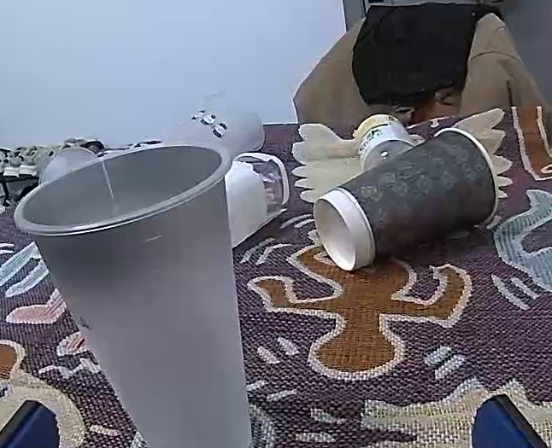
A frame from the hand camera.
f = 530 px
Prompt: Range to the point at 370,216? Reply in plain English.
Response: 0.371 metres, roughly.

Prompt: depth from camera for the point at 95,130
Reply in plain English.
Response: Maybe 2.082 metres.

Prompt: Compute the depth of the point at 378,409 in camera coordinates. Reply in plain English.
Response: It's 0.267 metres away.

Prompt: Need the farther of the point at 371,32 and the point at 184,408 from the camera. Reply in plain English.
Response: Farther: the point at 371,32

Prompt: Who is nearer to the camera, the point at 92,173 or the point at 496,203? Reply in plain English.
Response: Pretty sure it's the point at 92,173.

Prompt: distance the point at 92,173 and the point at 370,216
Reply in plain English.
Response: Best guess: 0.208 metres.

